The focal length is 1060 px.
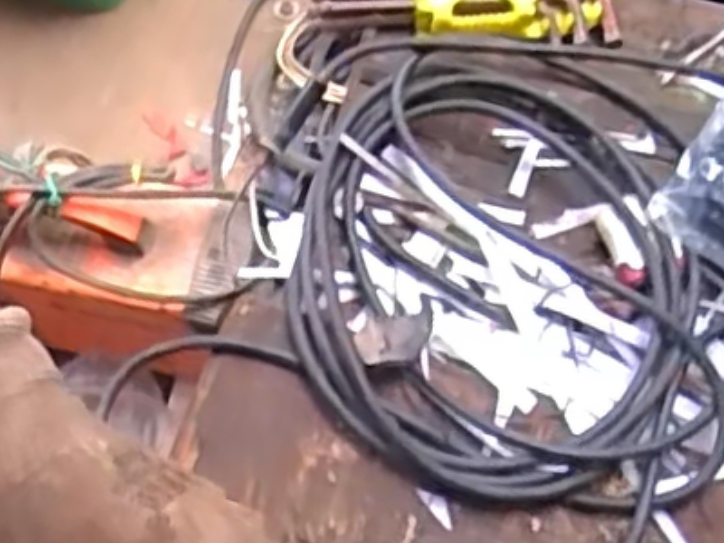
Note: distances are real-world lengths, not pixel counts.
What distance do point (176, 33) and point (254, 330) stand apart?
1142 mm

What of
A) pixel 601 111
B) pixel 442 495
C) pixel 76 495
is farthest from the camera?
pixel 601 111

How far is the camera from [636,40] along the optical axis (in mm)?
617

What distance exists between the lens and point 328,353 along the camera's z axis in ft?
1.713

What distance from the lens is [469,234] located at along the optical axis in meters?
0.562

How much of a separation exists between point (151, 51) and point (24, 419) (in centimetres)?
133.7

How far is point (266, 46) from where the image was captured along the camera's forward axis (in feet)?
5.015

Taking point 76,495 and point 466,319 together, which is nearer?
point 76,495

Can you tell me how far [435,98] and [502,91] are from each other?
3.6 centimetres

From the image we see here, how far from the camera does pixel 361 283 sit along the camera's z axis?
552mm

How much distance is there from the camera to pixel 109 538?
0.266m

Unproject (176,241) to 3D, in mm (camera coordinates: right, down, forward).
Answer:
(-200, -32, 1134)

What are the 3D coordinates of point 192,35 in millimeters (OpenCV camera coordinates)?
(-253, -353, 1574)

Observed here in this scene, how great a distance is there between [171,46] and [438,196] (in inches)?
43.12

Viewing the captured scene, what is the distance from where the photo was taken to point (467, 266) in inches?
21.85

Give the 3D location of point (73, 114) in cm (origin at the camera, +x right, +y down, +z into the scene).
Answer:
(-41.9, -22.7, 151.9)

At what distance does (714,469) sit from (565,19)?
10.17 inches

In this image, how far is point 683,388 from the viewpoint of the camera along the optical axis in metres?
0.527

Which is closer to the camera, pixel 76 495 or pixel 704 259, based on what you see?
pixel 76 495

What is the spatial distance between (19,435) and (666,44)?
452mm

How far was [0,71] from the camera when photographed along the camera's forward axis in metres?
1.546

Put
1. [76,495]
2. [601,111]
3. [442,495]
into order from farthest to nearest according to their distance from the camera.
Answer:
[601,111] → [442,495] → [76,495]

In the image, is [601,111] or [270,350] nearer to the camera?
[270,350]
